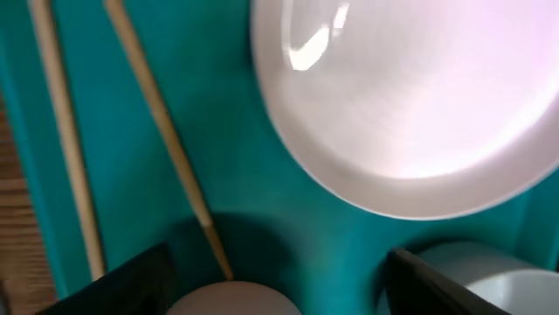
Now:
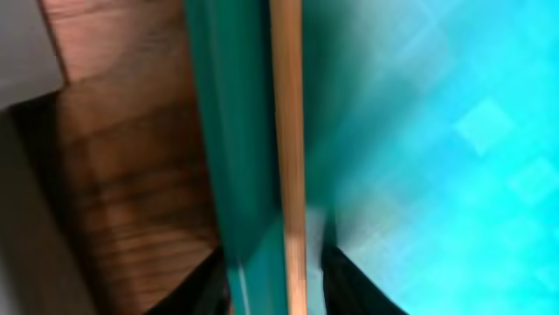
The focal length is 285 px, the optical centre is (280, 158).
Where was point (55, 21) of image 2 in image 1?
out of view
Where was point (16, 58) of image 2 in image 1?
out of view
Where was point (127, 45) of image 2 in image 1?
out of view
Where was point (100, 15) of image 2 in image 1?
out of view
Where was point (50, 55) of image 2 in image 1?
out of view
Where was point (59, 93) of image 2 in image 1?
out of view
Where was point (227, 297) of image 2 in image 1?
on the gripper
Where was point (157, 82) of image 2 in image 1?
out of view
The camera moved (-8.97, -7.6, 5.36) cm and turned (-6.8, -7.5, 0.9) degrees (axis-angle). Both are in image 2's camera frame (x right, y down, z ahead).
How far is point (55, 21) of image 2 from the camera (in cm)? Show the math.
Match in image 1: out of view, so can't triangulate
Depth ~ 7.1 cm
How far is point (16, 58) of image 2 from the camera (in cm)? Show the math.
Match in image 1: out of view, so can't triangulate
Depth ~ 7.2 cm
